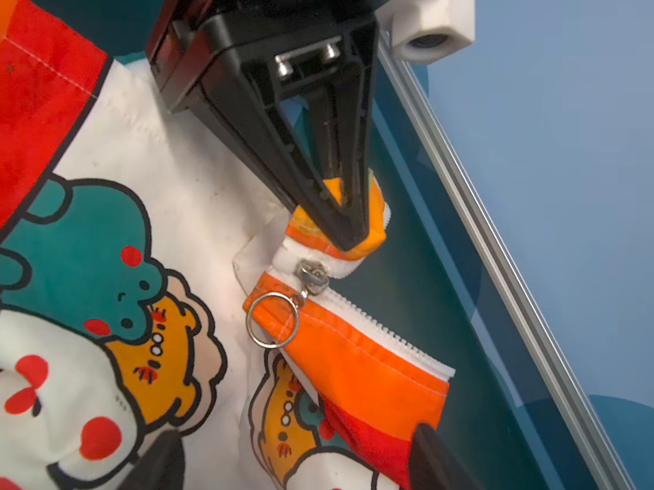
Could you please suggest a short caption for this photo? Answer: Robot gripper holding a zippered cartoon-print fabric item
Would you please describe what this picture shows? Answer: A black robotic gripper pinches the orange end of a zippered fabric item printed with cartoon animals, with a metal ring hanging from the zipper slider.
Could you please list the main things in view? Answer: Black gripper, cartoon-print fabric, zipper, metal ring, silver metal strip, blue surface
How far forward along the gripper's pointing direction does the metal slider located at <312, 271> sit relative to the gripper's fingertips in meters? No need to be exact. Answer: 0.08
